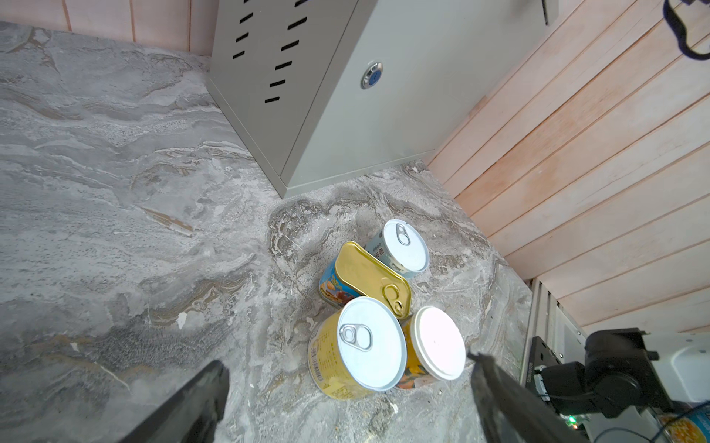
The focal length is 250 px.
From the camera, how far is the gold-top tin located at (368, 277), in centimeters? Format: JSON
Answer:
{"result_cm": 28.1}
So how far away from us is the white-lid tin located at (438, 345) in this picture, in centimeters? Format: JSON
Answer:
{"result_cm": 24.3}
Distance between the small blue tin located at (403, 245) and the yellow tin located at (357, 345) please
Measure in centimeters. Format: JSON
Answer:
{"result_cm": 14.7}
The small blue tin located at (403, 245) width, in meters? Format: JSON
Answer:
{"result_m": 0.075}
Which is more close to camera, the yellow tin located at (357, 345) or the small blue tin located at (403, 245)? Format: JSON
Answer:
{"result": "yellow tin"}
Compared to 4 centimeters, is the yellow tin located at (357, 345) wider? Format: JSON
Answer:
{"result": true}
